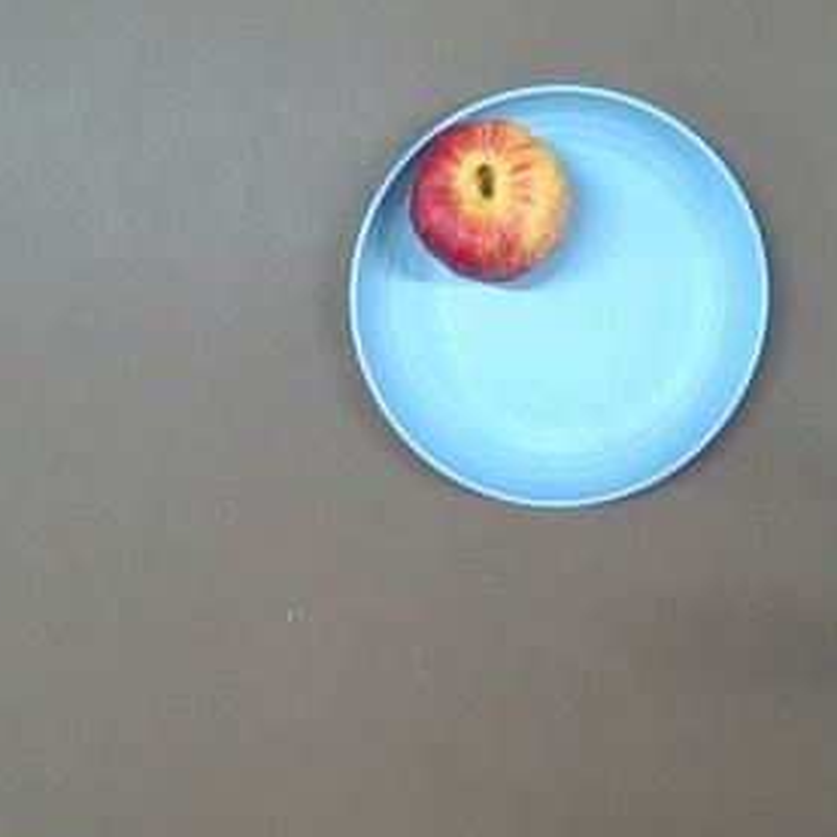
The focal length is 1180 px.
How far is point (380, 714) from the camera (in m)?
0.626
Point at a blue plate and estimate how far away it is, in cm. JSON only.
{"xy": [559, 386], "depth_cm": 58.7}
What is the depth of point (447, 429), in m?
0.586
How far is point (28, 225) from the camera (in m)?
0.592
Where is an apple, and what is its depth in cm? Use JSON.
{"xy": [492, 189], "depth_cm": 51.8}
